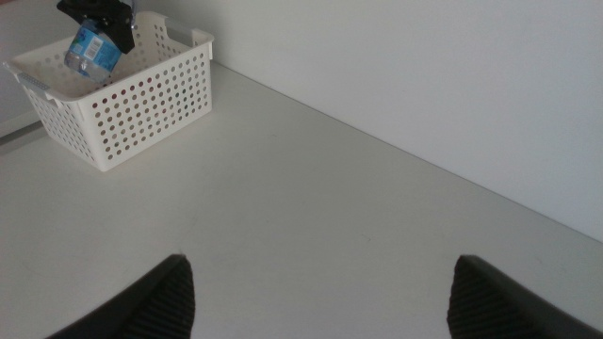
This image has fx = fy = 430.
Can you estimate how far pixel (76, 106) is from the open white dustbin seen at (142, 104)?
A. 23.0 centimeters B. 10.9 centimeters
B
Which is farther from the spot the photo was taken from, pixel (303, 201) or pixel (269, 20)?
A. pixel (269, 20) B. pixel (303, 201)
A
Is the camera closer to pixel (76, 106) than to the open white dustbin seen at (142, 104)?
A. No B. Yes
B
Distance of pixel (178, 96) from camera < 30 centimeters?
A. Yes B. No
B
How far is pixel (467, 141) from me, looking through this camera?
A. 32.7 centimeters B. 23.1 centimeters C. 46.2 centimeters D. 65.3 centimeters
D
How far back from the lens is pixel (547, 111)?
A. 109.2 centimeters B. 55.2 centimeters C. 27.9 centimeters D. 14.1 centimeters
B
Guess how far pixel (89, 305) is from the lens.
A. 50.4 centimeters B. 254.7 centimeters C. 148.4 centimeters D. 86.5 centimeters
A
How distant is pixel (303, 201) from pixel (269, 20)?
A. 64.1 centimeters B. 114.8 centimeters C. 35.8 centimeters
C
